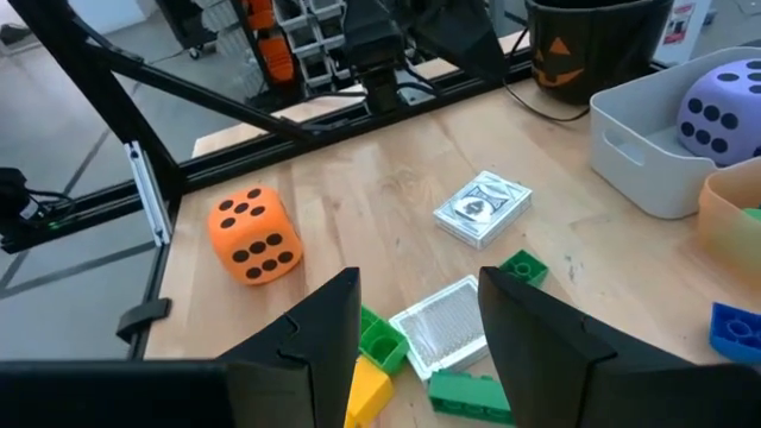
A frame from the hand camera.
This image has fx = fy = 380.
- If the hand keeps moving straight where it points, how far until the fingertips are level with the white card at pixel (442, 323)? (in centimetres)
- 17.9 cm
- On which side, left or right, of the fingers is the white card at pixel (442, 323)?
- right
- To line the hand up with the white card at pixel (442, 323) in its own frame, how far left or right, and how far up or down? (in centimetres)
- right 4.1 cm, down 14.6 cm
